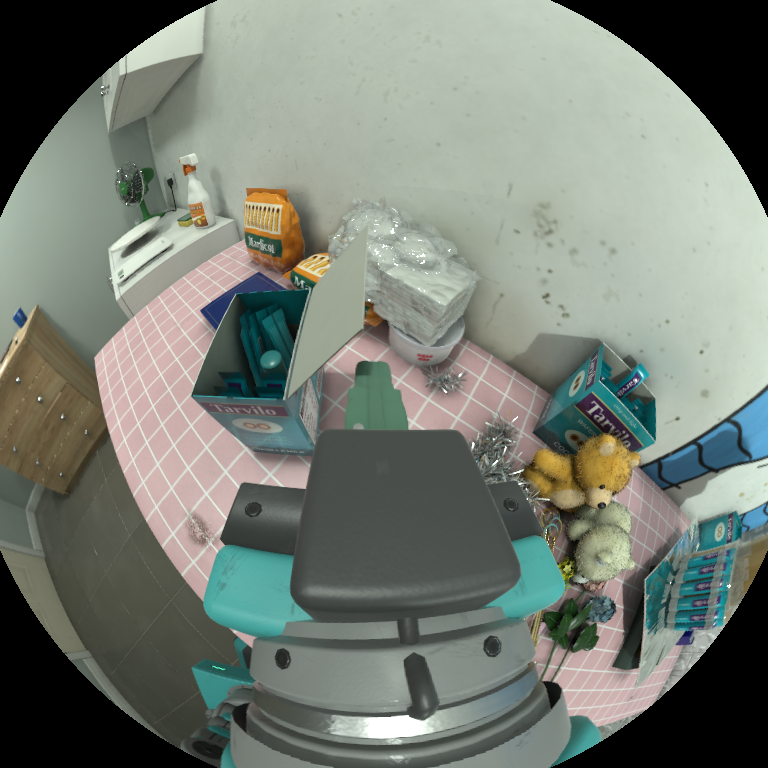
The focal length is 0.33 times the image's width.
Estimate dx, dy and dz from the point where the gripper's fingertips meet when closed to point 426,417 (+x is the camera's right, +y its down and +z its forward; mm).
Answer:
(67, 54, 176)

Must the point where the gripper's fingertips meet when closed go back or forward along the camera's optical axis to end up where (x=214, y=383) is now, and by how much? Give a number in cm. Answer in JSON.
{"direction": "forward", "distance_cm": 3.5}

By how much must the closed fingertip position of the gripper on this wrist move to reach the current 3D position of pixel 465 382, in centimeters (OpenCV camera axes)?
(13.5, 0.5, 21.3)

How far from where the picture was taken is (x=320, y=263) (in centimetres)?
42.1

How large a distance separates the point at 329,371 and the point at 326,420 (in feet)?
0.260

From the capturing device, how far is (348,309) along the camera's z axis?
13.8 centimetres

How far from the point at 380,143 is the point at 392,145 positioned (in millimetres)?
21

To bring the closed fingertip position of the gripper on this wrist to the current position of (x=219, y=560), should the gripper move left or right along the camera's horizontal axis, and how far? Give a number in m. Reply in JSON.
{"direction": "left", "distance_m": 0.028}

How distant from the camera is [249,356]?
10.33 inches

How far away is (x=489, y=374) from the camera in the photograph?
394mm

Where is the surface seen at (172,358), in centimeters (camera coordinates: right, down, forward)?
(-39.9, -4.8, 35.7)

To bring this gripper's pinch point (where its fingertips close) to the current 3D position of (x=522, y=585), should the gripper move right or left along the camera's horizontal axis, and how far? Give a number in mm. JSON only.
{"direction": "right", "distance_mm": 37}

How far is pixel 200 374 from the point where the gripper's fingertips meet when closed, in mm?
152

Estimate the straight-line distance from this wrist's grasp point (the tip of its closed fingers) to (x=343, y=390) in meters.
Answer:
0.194

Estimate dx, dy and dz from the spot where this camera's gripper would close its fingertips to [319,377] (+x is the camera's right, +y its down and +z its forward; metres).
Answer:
(-0.077, -0.001, 0.154)

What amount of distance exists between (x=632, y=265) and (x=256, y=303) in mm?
445

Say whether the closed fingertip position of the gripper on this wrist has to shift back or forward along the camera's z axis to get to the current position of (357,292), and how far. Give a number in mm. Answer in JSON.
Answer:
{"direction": "back", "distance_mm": 32}

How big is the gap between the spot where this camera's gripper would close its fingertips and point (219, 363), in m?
0.161

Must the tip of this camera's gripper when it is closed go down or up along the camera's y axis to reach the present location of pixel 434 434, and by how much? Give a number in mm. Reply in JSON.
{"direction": "down", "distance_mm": 18}

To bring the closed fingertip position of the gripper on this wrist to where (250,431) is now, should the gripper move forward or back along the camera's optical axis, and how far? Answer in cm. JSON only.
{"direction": "forward", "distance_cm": 6.1}
